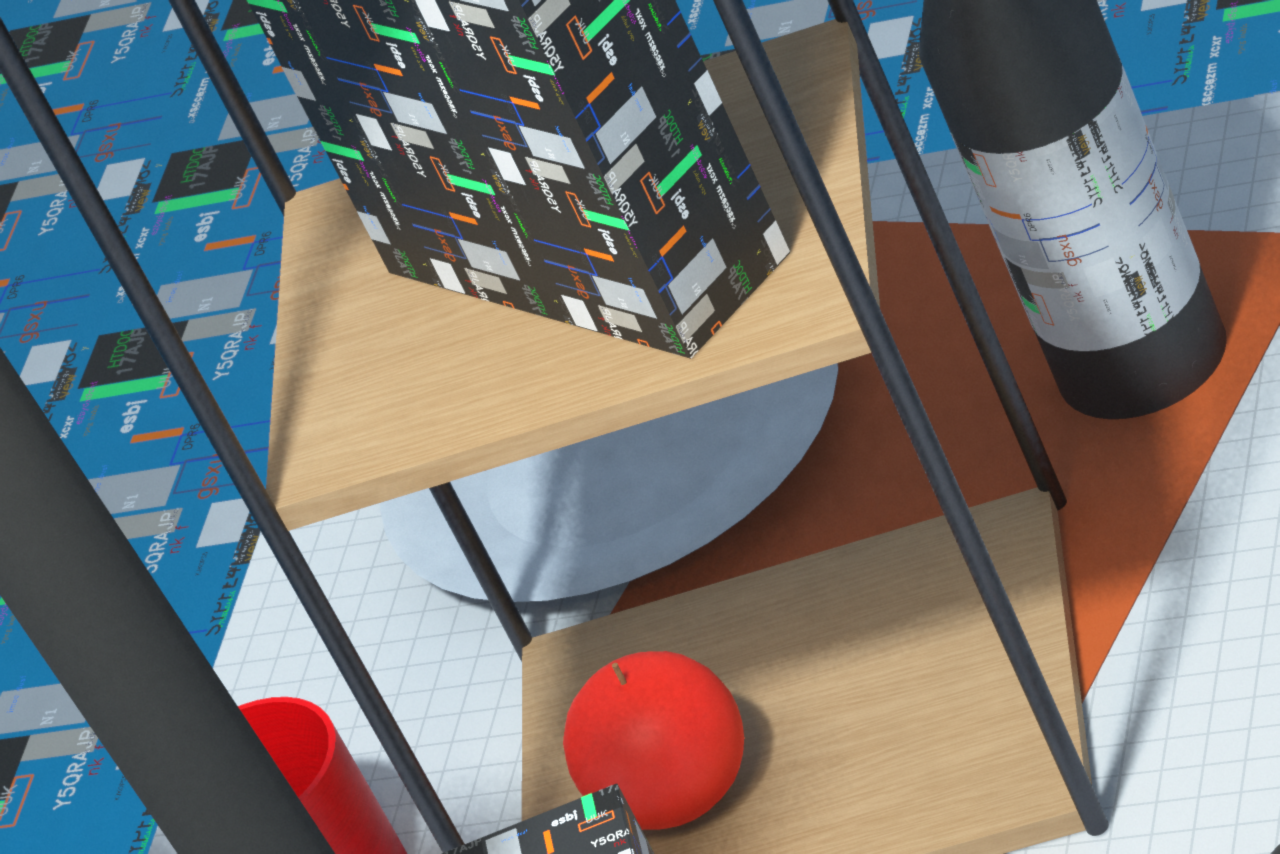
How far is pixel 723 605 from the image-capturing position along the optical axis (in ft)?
6.86

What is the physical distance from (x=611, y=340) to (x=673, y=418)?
1.294 ft

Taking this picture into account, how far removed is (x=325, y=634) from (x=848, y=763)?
0.25 meters

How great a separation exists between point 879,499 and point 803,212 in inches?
12.29

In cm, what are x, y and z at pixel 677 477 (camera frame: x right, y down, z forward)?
(1.7, 2.2, 217.9)

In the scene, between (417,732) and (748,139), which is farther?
(417,732)

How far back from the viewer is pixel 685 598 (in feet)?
6.90

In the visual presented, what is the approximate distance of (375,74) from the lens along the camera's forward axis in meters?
1.80

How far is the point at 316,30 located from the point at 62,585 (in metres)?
0.36

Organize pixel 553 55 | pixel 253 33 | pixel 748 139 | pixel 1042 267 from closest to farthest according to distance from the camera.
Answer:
pixel 553 55 < pixel 748 139 < pixel 1042 267 < pixel 253 33

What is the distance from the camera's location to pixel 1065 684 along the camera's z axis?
197.6cm

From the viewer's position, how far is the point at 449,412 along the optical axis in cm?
182.2

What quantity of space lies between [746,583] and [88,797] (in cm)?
127.7

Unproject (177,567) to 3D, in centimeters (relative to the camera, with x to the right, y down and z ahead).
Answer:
(-32.2, 9.8, 344.4)

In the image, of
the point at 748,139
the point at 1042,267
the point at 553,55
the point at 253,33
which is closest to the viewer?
the point at 553,55

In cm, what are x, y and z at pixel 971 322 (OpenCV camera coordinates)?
(13.5, -4.3, 201.1)

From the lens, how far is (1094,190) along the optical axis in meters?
2.03

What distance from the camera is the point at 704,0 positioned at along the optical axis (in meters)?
3.73

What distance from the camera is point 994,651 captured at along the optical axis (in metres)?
2.01

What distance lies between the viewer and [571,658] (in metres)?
2.10

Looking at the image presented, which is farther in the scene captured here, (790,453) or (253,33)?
(253,33)

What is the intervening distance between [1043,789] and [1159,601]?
0.382 feet

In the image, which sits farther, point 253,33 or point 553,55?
point 253,33
